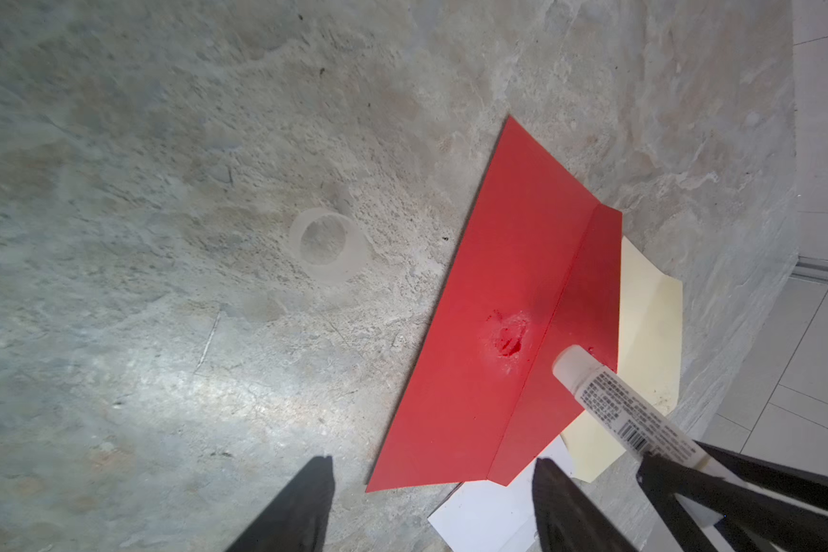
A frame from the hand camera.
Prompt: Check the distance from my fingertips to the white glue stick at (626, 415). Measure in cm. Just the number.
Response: 12.2

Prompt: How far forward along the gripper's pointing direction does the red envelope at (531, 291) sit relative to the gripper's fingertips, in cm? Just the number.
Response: 13.8

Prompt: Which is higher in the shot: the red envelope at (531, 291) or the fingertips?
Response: the red envelope at (531, 291)

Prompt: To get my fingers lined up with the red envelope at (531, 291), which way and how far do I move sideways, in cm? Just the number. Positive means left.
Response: -7.1

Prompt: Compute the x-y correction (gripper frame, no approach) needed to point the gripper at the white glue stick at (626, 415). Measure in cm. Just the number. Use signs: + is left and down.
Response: (-10.0, 3.9)

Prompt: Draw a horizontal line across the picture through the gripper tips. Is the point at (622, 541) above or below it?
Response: below

